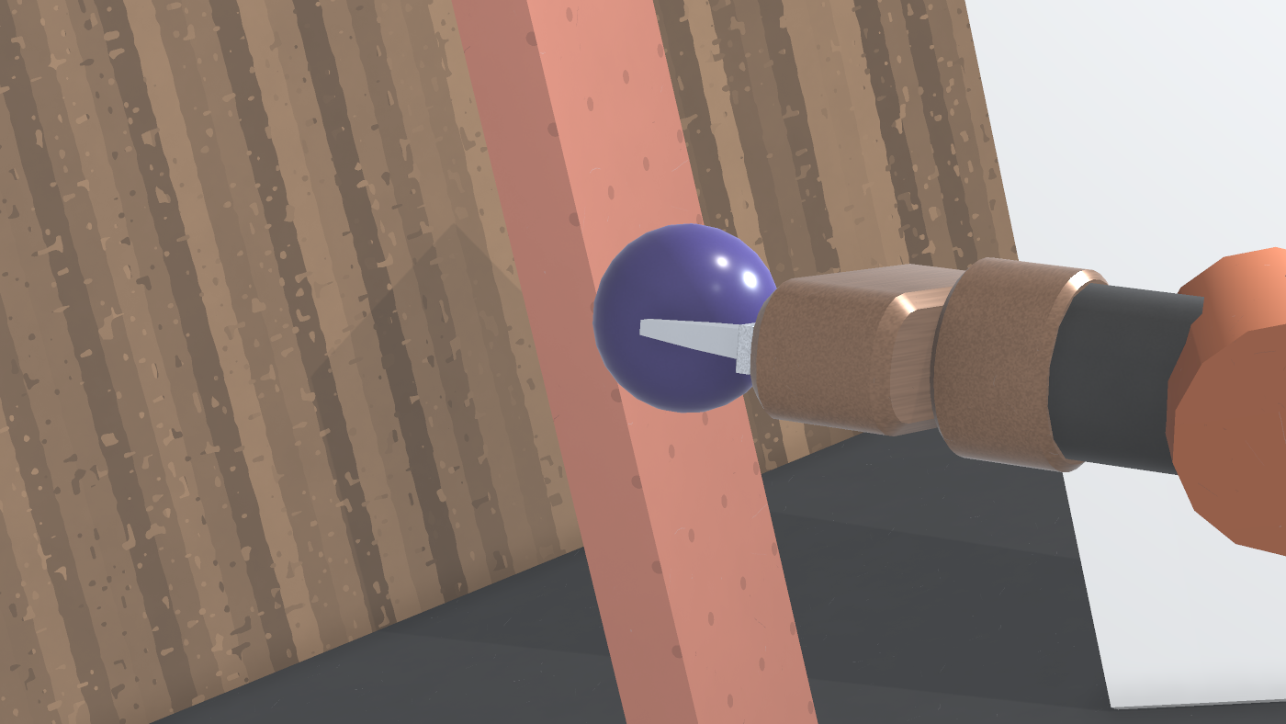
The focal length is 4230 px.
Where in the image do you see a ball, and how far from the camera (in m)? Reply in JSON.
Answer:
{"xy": [678, 291], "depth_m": 1.460}

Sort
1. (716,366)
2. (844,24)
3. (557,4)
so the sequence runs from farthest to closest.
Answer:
1. (844,24)
2. (557,4)
3. (716,366)

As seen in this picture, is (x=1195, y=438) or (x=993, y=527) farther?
(x=993, y=527)

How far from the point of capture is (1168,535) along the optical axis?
3400mm

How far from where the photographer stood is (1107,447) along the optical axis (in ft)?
4.564

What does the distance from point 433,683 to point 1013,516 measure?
1.861ft

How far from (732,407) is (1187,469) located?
0.936m

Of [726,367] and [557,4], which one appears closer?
[726,367]

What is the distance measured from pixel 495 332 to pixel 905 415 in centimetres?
269.8

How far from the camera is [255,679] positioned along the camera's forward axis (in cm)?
401.4

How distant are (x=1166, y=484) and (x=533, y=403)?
2.966 feet

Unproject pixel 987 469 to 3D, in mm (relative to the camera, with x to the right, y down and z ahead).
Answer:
(335, 105, 4118)

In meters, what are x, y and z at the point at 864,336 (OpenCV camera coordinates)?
(0.073, -0.008, 1.385)

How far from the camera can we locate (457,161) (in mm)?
4040

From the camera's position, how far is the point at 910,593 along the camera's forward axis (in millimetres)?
3841

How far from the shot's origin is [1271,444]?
1.343m

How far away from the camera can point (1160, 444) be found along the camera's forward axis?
4.524ft

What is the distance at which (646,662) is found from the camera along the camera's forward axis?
2201mm
